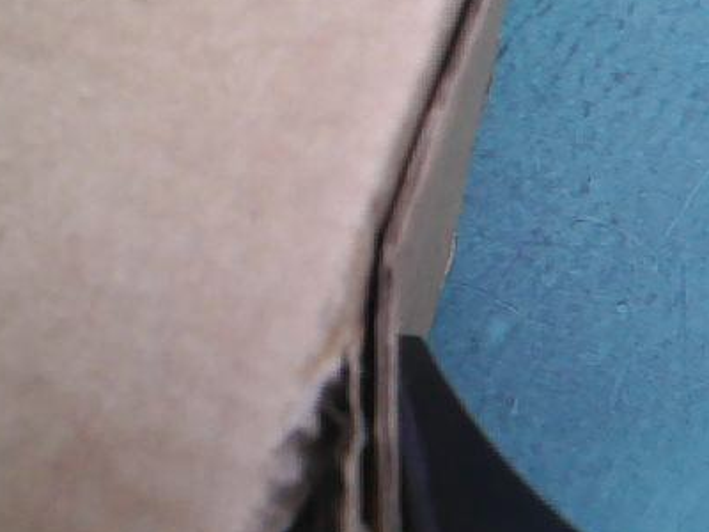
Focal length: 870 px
- Report the depth value at the point at column 560, row 178. (in cm)
= 27.2
- Relative to the camera, is the point at column 560, row 396 nearer than the point at column 252, row 492? (yes/no)
= no
- Can you tell how far the point at column 607, row 481 is from the camera? (in cm)
= 25.2
- the depth at the point at column 491, row 156? (in cm)
= 27.5
- Is the point at column 328, row 499 farther from the camera than the point at column 649, row 454, or is it the other way around?
= point at column 649, row 454
- Tell me how far it is between the point at column 560, row 396 and the point at column 607, row 481. (in cm)
= 2.5
- Find the distance between the point at column 491, row 156 and the point at column 649, row 454. (in cm)
= 9.7
